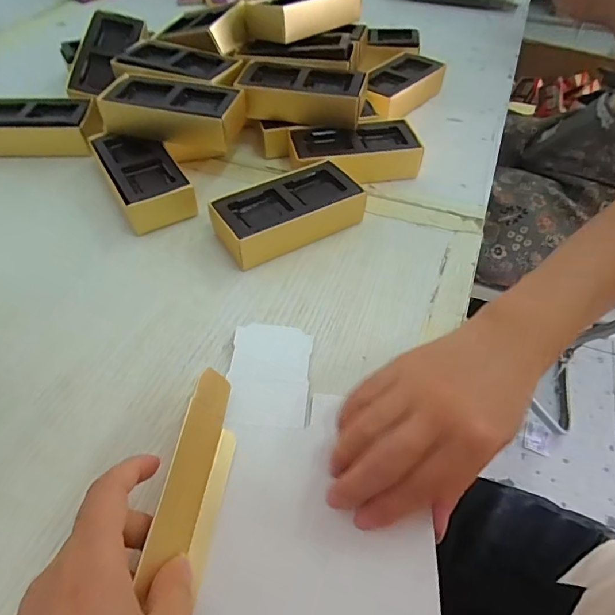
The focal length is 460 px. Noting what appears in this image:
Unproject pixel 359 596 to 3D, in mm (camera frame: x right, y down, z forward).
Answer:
(25, 137, 215)

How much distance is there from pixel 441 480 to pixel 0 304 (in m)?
0.32

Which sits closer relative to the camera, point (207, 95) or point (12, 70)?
point (207, 95)

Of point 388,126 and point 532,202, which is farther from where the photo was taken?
point 532,202

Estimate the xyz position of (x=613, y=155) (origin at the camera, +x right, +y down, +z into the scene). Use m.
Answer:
(0.436, -0.217, 0.649)

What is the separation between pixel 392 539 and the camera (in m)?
0.23

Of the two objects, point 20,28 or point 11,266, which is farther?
point 20,28

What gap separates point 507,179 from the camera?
0.71 m

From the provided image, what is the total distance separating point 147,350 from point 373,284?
0.17 metres

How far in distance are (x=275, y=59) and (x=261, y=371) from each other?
31.2 cm

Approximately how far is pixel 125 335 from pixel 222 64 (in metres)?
0.29

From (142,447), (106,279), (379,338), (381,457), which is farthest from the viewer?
(106,279)

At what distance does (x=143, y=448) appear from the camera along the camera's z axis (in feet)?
0.85

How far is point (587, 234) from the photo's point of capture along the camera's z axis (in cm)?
29.9

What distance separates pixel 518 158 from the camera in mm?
753

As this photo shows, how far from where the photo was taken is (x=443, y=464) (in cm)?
21.1

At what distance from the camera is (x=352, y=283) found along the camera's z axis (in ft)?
1.12

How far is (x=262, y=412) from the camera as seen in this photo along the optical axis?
0.28 m

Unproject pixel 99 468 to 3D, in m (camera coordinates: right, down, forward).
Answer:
(-0.116, 0.090, 0.255)

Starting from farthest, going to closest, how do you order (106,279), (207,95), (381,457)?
1. (207,95)
2. (106,279)
3. (381,457)

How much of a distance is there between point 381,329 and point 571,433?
3.067 feet

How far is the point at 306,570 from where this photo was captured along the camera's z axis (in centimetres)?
22.5

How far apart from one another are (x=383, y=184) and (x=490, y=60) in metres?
0.31
